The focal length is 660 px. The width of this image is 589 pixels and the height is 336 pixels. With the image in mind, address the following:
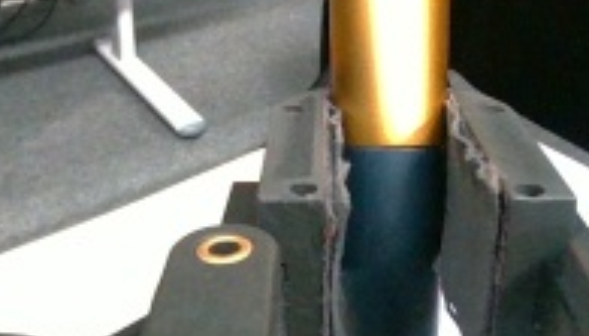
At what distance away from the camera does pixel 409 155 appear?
10.0 centimetres

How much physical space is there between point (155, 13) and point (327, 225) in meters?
2.10

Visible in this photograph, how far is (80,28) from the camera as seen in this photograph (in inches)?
76.35

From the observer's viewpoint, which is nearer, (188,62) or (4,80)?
(4,80)

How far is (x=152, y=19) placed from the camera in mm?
2044

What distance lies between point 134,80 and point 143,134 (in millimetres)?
190

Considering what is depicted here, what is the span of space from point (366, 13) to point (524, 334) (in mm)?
50

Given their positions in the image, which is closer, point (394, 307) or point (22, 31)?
point (394, 307)

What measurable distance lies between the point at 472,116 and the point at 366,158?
0.057 ft

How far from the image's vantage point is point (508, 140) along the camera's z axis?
8.8 centimetres

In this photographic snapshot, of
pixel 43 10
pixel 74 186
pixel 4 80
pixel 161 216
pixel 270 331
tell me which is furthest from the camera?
pixel 43 10

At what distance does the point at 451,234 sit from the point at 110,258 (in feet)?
0.99

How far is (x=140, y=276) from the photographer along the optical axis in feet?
1.17

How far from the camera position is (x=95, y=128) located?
1540 mm

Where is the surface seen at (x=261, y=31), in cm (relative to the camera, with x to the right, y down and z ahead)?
(-10.1, -42.4, 202.7)

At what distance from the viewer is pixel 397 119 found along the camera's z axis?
3.92 inches

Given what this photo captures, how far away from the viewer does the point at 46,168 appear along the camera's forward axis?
1.41 meters

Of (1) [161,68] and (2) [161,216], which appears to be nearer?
(2) [161,216]

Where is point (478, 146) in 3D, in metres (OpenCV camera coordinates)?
(0.025, -0.003, 0.087)

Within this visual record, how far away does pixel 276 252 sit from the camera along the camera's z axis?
0.07 meters

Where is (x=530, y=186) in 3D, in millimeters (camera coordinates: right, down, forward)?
(28, 2, 77)

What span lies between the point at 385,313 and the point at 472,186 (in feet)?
0.10

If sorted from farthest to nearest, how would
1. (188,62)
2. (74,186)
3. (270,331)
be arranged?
(188,62) > (74,186) > (270,331)
